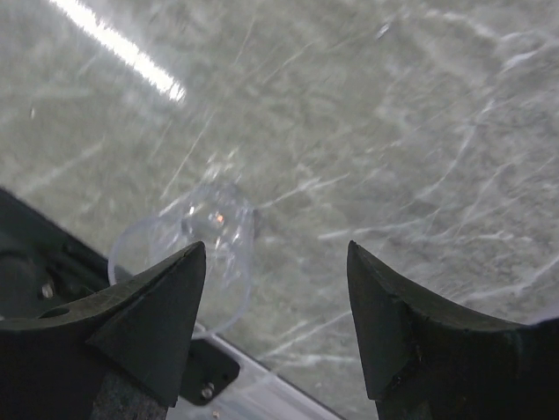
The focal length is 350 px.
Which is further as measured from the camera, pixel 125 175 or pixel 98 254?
pixel 98 254

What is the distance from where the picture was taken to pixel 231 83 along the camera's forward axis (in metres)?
0.243

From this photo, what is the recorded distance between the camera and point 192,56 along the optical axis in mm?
239

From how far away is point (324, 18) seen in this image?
22.4cm

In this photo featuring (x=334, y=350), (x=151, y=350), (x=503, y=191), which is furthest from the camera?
(x=334, y=350)

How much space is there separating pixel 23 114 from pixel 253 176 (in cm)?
18.1

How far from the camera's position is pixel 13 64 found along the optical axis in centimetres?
25.1

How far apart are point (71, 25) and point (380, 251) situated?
0.281 meters

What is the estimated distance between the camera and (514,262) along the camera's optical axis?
0.279 meters

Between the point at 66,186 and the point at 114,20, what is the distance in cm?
13.5

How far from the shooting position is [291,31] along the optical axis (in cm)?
22.8

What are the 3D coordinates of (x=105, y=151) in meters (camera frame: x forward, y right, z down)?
(0.270, -0.135, -0.046)

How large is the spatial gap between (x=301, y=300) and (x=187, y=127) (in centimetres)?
17.5

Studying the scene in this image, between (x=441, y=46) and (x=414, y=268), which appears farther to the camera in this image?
(x=414, y=268)

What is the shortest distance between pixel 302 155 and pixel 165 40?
0.124 meters

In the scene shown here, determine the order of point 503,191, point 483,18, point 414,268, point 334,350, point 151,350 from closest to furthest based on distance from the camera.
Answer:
point 151,350 < point 483,18 < point 503,191 < point 414,268 < point 334,350

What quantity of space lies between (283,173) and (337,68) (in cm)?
8.4

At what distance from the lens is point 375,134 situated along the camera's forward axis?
249 mm

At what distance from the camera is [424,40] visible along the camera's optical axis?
22.4cm

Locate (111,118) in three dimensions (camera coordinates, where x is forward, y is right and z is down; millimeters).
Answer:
(259, -126, -69)

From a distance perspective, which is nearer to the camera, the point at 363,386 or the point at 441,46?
the point at 441,46

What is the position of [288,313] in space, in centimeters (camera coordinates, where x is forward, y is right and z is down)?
(31.4, 0.8, 9.3)

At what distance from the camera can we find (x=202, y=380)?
0.345 metres
